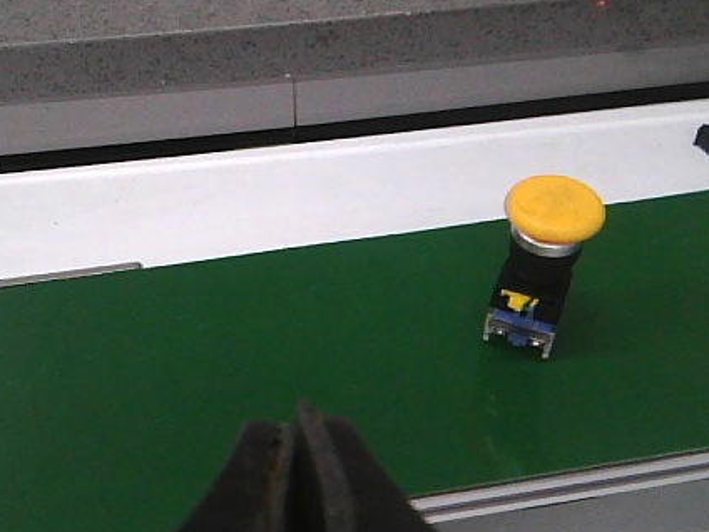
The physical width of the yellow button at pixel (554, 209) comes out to 1.4 in.
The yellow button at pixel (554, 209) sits 12.2 in from the camera.
